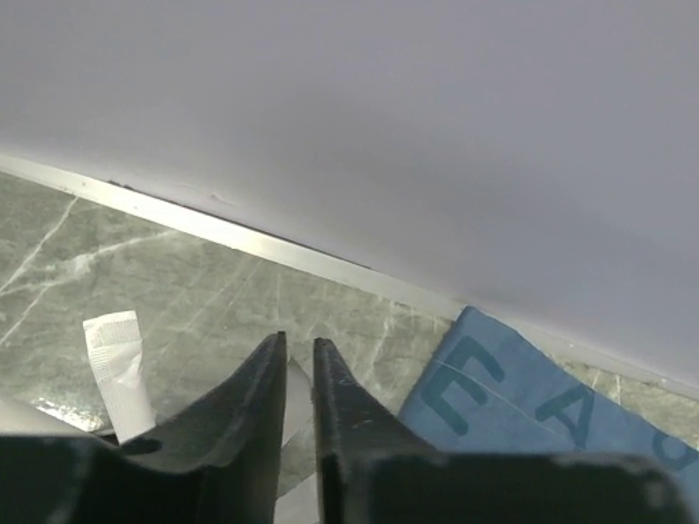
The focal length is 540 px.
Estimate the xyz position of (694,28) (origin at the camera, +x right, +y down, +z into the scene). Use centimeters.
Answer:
(9.5, -6.5, 15.7)

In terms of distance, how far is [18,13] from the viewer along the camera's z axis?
217 mm

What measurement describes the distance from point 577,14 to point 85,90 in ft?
0.712

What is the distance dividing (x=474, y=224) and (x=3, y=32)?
23.9 cm

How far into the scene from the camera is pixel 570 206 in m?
0.253

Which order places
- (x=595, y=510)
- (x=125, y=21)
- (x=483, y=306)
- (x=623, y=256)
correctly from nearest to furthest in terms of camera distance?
(x=595, y=510)
(x=125, y=21)
(x=623, y=256)
(x=483, y=306)

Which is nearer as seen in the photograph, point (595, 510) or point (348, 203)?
point (595, 510)

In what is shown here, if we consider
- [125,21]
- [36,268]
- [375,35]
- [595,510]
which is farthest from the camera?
[36,268]

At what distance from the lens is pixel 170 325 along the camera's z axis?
339 mm

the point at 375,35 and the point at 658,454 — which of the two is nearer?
the point at 375,35

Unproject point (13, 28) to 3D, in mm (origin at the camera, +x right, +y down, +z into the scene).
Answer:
(-144, -100, 226)

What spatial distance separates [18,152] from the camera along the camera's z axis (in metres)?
0.335

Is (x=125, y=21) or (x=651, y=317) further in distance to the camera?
(x=651, y=317)

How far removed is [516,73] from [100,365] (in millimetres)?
160

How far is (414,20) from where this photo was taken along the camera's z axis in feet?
0.578

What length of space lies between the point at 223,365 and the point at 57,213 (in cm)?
27.7

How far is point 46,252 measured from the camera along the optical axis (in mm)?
328

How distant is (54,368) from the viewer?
310 mm

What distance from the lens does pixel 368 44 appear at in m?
0.191

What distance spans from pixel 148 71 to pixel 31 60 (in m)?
0.062

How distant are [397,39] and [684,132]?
0.104 metres

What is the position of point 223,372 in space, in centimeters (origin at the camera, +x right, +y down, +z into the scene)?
(-2.6, 2.3, 11.1)

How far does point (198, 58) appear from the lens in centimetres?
21.8
